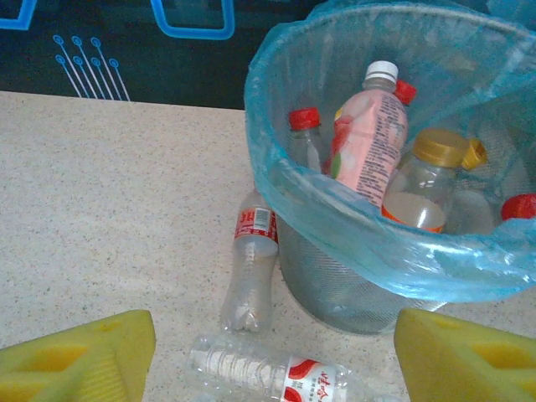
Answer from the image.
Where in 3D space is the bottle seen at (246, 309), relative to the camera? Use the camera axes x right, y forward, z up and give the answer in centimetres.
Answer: (-2.6, 37.6, -12.1)
